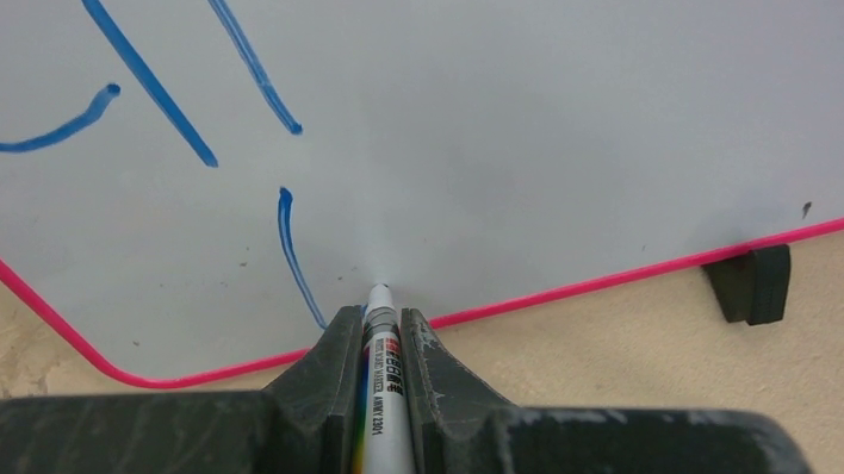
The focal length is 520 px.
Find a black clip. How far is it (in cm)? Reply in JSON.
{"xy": [748, 276], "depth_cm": 19.0}
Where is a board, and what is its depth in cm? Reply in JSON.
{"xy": [218, 130], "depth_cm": 14.3}
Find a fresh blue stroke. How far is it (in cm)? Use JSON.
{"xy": [285, 118], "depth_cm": 14.4}
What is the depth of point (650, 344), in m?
0.21
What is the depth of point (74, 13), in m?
0.12
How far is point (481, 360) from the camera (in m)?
0.22
